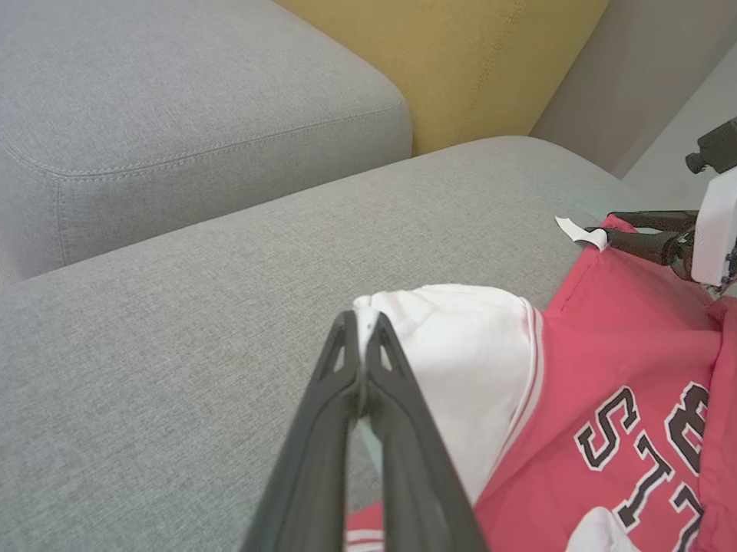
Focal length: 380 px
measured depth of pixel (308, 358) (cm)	20.5
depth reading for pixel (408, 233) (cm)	30.4
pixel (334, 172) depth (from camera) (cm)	52.2
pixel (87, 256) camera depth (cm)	34.6
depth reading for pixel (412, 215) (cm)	32.6
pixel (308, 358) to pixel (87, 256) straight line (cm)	28.1
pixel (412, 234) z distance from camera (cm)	30.4
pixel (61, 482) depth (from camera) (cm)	14.2
